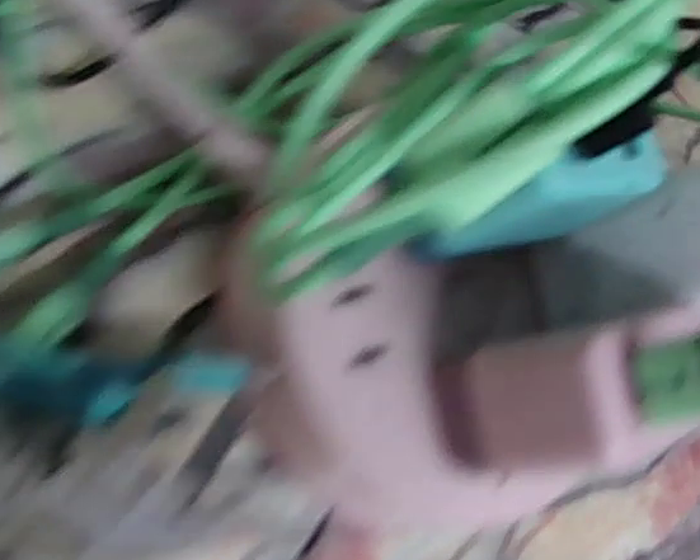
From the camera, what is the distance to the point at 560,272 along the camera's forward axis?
19.1 centimetres

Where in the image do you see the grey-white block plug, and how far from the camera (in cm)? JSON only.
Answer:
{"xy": [687, 245], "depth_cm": 16.5}

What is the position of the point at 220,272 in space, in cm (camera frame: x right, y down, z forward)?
(-3.0, -0.2, 19.3)

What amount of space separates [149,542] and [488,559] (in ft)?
0.300

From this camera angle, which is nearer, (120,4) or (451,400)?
(451,400)

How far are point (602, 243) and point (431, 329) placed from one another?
0.138 ft

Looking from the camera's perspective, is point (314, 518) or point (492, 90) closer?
point (492, 90)

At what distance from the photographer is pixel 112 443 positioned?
170mm

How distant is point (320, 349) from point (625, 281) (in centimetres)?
6.7

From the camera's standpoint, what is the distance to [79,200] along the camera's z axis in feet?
0.588

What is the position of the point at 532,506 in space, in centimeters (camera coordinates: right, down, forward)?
(4.3, 5.2, 19.0)

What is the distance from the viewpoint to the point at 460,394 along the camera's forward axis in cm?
17.3

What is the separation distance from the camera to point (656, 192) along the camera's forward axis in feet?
0.555

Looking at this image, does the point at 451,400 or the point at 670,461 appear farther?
the point at 670,461

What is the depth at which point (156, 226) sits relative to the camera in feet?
0.615

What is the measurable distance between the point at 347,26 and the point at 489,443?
0.127m

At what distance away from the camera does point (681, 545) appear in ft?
0.832

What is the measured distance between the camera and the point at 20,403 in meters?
0.162
